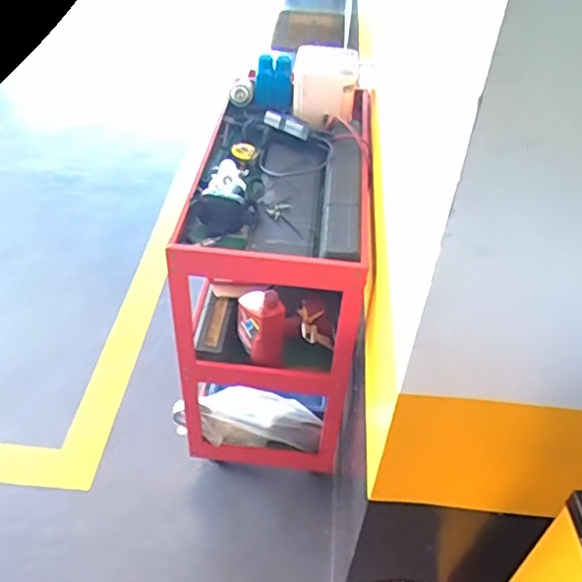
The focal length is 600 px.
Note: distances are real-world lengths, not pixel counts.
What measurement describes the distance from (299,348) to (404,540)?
42.3cm

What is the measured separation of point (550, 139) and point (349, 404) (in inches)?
35.05

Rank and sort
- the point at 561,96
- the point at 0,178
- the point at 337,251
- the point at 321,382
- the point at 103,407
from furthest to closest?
1. the point at 0,178
2. the point at 103,407
3. the point at 321,382
4. the point at 337,251
5. the point at 561,96

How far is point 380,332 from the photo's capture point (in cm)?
94.6

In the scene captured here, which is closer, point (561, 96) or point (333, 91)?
point (561, 96)

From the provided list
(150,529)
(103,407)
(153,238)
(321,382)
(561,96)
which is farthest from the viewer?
(153,238)

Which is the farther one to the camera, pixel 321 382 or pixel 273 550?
pixel 273 550

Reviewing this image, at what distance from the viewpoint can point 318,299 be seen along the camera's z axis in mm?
1281

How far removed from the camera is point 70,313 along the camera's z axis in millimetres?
1816

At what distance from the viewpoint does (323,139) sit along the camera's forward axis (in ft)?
4.11

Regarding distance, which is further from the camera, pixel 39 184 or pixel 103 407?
pixel 39 184

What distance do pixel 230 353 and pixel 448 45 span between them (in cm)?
69.5

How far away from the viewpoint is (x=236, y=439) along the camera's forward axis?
1360 mm

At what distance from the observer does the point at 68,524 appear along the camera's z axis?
4.526 feet

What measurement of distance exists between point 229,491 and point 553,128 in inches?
51.58

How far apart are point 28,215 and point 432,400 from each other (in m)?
1.99

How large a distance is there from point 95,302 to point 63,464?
0.55 m

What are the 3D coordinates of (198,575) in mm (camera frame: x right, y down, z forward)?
(-213, 652, 1366)

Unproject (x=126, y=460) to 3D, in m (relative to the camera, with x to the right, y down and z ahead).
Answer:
(-0.422, 0.435, 1.530)

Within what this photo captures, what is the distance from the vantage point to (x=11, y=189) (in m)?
2.26

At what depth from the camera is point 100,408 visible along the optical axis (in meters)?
1.61

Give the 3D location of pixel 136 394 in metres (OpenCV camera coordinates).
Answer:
(-0.428, 0.287, 1.649)

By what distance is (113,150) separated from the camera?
244.6cm
